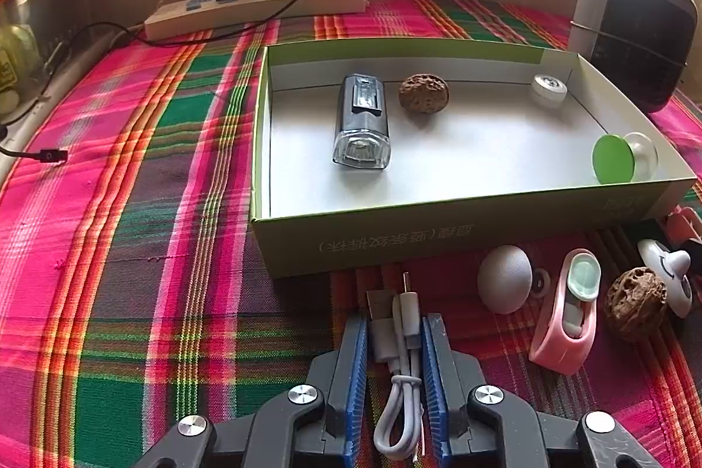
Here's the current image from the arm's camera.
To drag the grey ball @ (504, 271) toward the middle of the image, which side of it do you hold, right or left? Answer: left
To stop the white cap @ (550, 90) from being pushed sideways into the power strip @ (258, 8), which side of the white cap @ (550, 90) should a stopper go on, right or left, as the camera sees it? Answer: left
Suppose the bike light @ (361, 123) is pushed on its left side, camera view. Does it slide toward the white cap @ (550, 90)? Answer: yes
